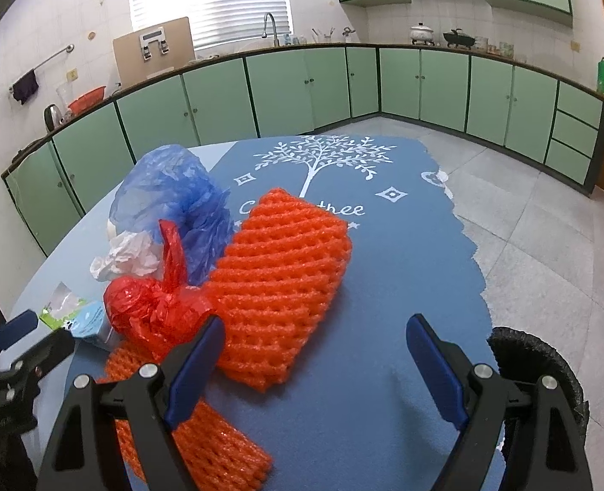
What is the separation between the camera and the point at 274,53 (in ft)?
4.75

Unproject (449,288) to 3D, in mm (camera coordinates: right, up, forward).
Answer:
(105, -31, 165)

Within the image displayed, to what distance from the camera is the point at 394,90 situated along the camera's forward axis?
2013 mm

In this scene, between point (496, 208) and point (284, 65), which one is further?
point (284, 65)

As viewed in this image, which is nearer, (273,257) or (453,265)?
(273,257)

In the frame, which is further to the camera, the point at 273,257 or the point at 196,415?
the point at 273,257

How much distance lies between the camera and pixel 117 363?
12.8 cm

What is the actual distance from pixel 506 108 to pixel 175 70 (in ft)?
7.35

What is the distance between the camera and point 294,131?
6.164 ft

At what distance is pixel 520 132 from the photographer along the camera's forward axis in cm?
127.0

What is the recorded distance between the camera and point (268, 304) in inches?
5.20

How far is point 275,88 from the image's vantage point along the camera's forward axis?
160.4 cm

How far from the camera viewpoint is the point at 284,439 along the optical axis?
10.9 cm

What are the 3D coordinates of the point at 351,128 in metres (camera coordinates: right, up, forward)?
(0.414, 1.011, 2.059)

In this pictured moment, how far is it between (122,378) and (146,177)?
0.412ft

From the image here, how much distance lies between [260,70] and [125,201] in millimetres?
1774

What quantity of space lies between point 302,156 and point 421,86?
213.1 centimetres

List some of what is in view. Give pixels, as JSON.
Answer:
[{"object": "orange foam net", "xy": [281, 287]}, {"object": "tiled floor", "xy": [549, 227]}]
